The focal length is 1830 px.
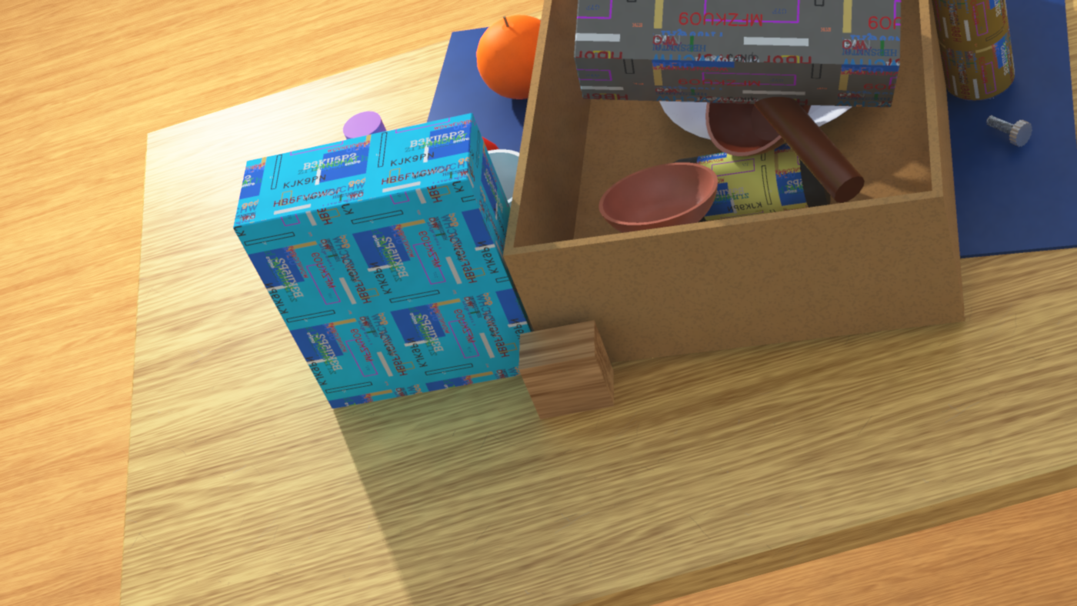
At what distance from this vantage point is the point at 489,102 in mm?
1593

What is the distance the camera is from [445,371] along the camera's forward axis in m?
1.35

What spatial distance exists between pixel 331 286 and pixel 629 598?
305 mm

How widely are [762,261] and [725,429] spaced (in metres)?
0.12

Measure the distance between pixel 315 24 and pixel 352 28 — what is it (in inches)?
2.89

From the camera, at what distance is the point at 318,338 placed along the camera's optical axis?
1332 millimetres

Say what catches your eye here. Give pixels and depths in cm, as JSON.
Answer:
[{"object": "bowl", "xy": [660, 197], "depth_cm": 136.8}, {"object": "box", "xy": [739, 51], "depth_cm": 126.1}]

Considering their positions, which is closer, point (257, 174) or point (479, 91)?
point (257, 174)

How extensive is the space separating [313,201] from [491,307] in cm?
15.1

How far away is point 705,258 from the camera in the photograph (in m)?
1.25

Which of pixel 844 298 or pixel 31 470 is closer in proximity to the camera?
pixel 844 298

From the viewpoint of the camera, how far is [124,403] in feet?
7.88

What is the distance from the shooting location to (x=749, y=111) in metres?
1.40

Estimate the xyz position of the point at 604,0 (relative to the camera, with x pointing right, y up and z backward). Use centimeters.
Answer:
(4.6, 21.2, -128.3)

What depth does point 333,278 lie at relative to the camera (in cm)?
128.9

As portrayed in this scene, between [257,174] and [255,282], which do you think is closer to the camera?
[257,174]

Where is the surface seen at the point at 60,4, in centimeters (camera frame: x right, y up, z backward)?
(-82.7, 51.7, -316.8)

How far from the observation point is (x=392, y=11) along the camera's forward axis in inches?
112.64
